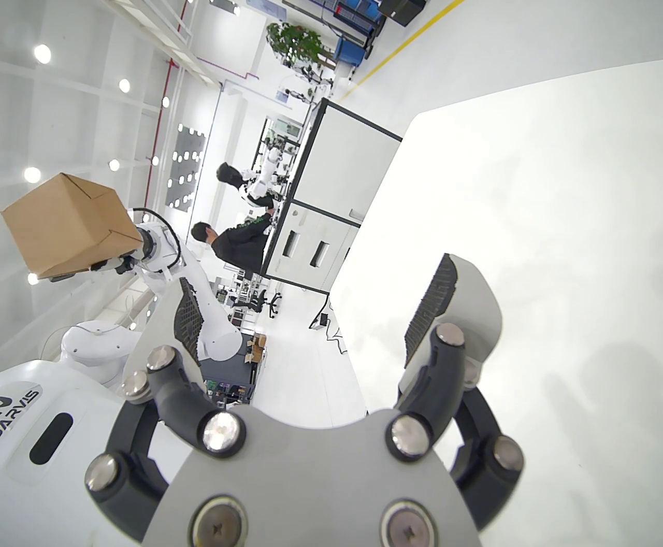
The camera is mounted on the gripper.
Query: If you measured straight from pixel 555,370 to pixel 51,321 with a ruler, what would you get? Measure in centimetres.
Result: Roughly 576.5 centimetres
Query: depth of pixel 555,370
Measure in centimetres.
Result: Roughly 21.8 centimetres
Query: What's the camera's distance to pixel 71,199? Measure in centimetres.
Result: Roughly 22.8 centimetres
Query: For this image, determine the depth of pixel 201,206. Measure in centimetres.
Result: Roughly 579.9 centimetres
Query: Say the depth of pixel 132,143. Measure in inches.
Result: Roughly 170.1 inches
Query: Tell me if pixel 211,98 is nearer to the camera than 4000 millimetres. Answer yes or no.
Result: No
